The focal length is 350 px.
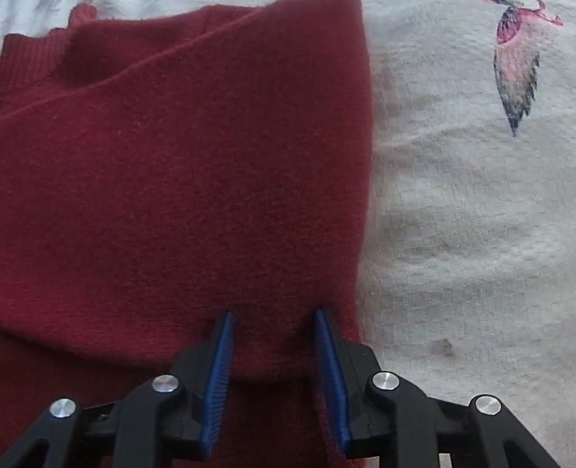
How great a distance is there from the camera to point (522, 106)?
0.429 feet

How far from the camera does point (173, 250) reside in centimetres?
13.1

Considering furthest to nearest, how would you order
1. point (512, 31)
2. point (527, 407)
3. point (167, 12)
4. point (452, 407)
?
1. point (167, 12)
2. point (512, 31)
3. point (527, 407)
4. point (452, 407)

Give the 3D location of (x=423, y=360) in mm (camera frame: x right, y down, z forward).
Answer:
(50, 47, 114)

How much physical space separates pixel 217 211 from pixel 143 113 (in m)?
0.068

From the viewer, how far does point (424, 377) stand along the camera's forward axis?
0.368 feet

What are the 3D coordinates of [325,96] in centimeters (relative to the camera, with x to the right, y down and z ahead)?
(1.6, -5.6, 13.2)

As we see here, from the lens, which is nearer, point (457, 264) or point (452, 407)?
point (452, 407)

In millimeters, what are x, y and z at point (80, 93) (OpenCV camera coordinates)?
(-123, -84, 165)

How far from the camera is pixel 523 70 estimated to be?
135 millimetres

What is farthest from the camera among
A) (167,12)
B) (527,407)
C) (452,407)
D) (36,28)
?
(36,28)

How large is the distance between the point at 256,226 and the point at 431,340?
78mm

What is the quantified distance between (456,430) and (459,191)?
0.306ft

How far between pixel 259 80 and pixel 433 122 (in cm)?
7.8

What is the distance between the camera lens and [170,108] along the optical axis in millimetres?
147

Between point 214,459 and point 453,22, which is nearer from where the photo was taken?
point 214,459

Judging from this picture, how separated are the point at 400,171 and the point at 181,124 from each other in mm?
97

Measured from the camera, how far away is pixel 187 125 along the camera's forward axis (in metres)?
0.143

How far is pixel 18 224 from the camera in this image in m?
0.143

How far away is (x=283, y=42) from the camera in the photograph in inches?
5.33

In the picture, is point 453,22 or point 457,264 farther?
point 453,22

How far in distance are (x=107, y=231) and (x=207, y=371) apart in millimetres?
86

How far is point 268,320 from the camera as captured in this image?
11.9 cm
